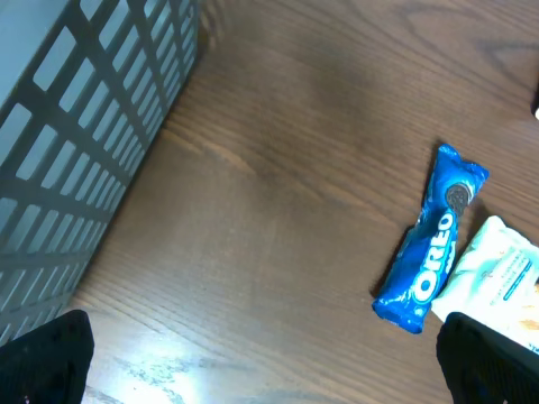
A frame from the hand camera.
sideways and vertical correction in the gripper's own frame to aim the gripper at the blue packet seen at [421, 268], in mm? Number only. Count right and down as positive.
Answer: (150, 134)
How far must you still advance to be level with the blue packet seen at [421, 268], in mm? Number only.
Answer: 210
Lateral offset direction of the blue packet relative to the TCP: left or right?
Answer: right
